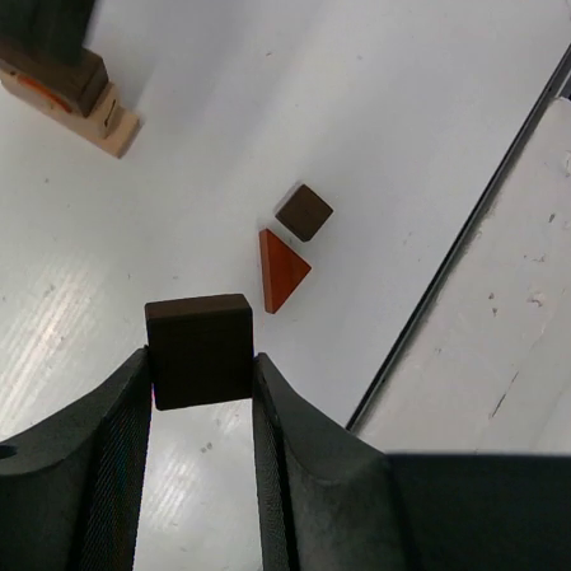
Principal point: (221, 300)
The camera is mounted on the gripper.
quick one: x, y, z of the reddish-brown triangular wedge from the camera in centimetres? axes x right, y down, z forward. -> [4.3, -2.2, 34.1]
